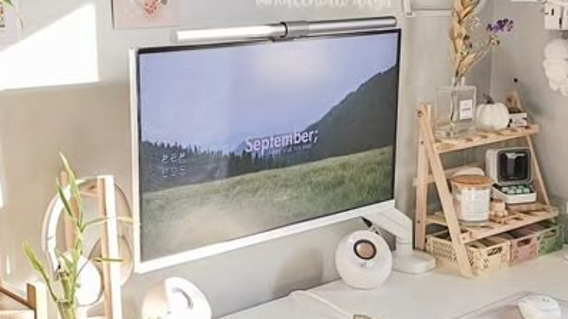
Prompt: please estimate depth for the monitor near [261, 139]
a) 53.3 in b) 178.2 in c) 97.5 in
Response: c) 97.5 in

